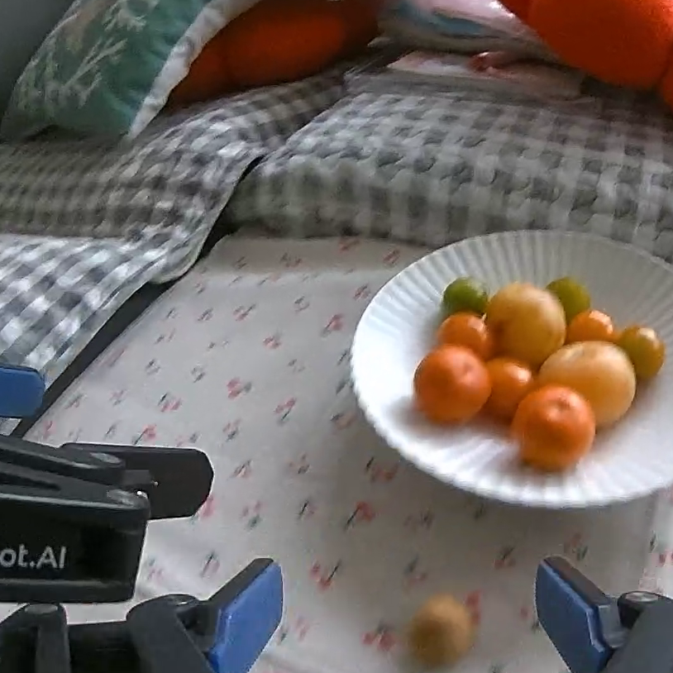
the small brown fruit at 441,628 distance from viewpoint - 0.24 m
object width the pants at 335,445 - pants not visible
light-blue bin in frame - no
